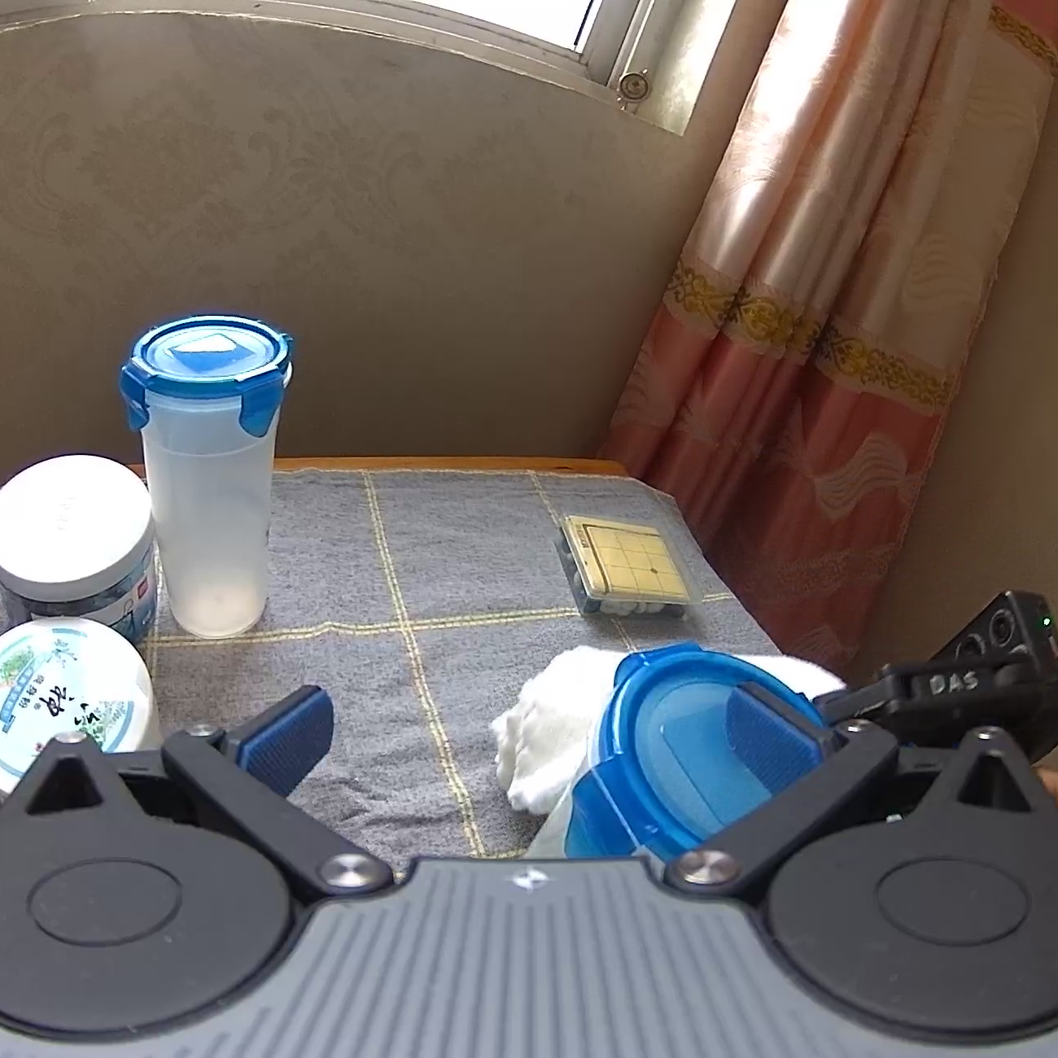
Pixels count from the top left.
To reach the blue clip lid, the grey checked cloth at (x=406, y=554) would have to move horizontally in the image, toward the right.
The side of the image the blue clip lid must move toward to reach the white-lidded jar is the left.
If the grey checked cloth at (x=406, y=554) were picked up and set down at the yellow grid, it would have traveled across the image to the right.
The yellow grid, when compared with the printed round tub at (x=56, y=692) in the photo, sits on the right.
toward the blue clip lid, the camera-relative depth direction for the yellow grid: closer
